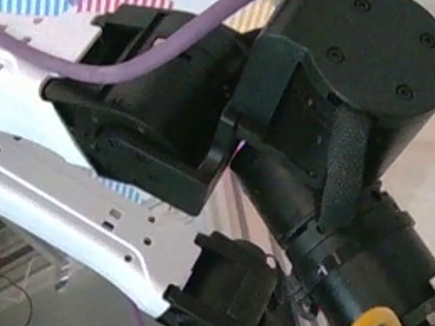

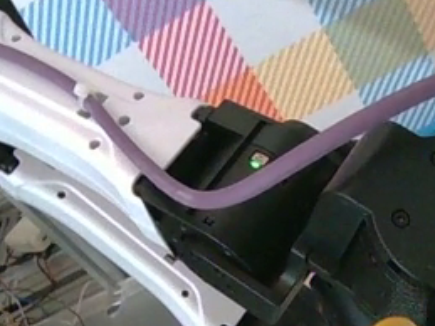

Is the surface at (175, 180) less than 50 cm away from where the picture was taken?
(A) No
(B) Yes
(B) Yes
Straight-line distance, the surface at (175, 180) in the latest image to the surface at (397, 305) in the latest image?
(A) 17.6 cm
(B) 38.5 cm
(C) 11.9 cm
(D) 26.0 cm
(C) 11.9 cm
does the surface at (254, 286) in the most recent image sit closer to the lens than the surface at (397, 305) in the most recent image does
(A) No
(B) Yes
(A) No
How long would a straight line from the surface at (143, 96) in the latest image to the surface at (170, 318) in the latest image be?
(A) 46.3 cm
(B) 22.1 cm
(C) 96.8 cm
(A) 46.3 cm
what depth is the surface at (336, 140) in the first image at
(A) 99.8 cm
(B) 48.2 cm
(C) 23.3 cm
(C) 23.3 cm
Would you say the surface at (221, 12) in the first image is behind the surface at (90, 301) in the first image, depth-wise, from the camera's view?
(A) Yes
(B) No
(B) No
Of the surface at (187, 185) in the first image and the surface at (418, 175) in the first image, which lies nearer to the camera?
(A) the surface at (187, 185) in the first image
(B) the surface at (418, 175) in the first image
(A) the surface at (187, 185) in the first image
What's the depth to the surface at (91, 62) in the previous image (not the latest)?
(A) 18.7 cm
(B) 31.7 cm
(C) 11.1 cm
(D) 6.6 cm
(B) 31.7 cm
